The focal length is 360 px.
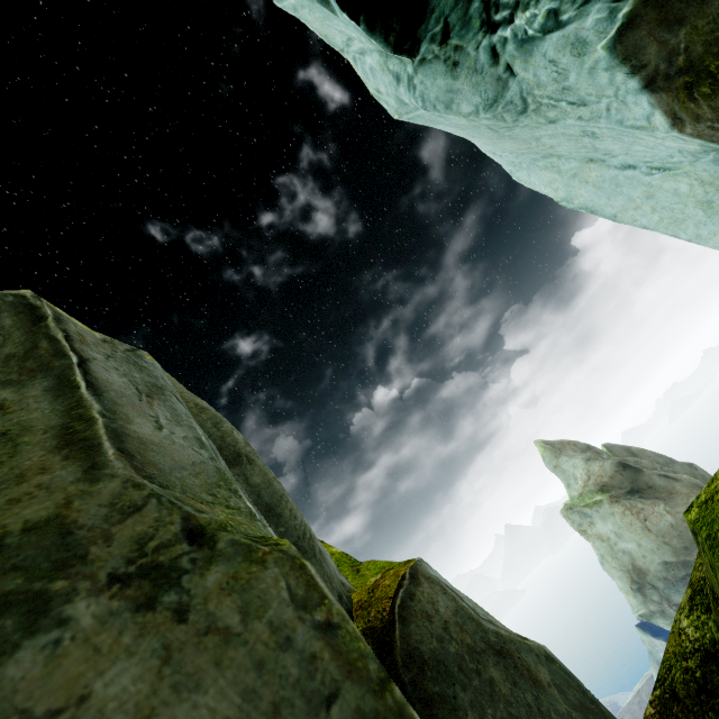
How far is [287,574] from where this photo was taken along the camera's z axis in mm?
699

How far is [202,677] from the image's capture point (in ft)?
1.66

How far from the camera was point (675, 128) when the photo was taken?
1.44m

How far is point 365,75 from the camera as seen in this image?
6.67 feet

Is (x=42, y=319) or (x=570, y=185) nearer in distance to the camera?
(x=42, y=319)

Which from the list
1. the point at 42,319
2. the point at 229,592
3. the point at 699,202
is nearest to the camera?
the point at 229,592

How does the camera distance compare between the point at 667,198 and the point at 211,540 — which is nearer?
the point at 211,540

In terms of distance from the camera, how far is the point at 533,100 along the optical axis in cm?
167

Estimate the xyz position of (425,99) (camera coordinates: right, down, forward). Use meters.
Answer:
(0.34, -1.34, 1.85)

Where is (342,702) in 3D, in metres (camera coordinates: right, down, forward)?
(-0.03, 0.51, 0.54)

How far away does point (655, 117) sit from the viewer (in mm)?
1469

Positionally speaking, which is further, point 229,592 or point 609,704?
point 609,704

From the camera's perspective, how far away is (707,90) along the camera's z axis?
1161 millimetres

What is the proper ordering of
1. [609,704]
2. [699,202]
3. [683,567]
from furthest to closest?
[609,704] → [683,567] → [699,202]

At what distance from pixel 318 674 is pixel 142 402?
1.05 meters

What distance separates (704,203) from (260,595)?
9.08 feet

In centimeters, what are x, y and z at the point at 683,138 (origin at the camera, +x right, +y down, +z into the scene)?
(135, -92, 150)

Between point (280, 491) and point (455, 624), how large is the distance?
3.63 feet

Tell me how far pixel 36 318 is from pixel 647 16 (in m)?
2.28

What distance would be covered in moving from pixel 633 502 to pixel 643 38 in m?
45.6

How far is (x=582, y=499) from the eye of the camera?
128 feet

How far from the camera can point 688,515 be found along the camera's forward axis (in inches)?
43.9

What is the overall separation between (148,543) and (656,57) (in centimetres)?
210
